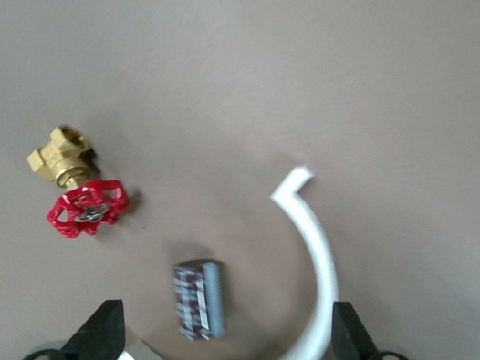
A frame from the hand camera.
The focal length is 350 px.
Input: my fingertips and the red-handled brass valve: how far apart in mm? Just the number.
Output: 122
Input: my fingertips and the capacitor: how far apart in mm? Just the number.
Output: 69
